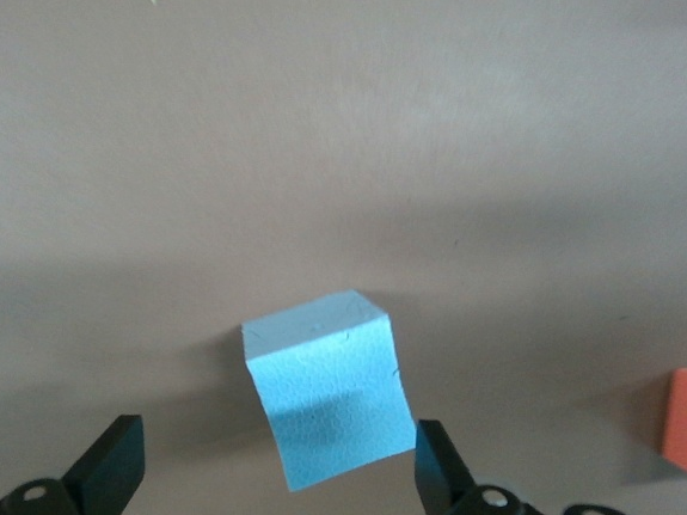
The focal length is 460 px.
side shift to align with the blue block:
right: 1.5 cm
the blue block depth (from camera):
17.5 cm
